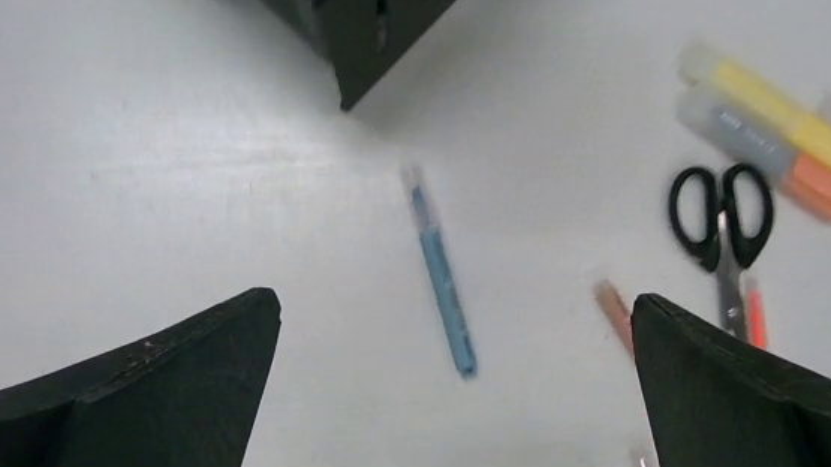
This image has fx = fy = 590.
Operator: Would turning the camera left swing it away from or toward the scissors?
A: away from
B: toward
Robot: A
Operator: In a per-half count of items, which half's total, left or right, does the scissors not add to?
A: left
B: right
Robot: A
